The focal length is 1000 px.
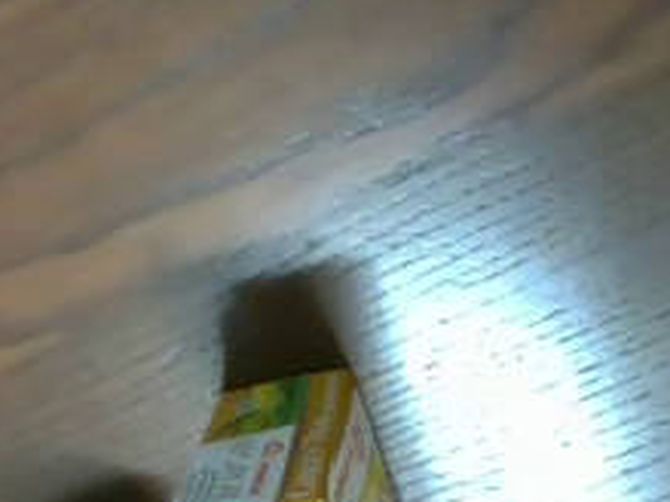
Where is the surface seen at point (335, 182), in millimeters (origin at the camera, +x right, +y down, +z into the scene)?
(0, -17, 244)

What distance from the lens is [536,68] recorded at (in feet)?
0.740

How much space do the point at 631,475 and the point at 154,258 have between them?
0.459 feet

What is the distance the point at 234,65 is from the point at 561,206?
0.281ft

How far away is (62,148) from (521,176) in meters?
0.113

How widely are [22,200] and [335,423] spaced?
0.319ft

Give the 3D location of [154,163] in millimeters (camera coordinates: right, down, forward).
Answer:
(-44, -22, 248)

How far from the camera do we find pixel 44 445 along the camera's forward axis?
290mm

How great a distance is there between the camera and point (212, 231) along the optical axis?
0.834 feet

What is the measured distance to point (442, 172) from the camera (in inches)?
9.42

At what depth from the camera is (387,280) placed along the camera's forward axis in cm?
25.3

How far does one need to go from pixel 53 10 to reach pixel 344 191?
0.266 ft

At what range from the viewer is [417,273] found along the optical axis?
0.251 metres

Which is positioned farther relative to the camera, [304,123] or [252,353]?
[252,353]

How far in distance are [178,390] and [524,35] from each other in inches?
5.23

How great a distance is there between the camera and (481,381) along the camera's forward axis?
0.262 metres

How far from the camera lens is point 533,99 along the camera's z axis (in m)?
0.228

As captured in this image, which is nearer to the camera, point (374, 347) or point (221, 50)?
point (221, 50)

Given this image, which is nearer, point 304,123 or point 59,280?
point 304,123

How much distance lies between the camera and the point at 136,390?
27.8 cm

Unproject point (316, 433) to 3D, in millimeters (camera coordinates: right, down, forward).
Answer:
(-4, 43, 243)
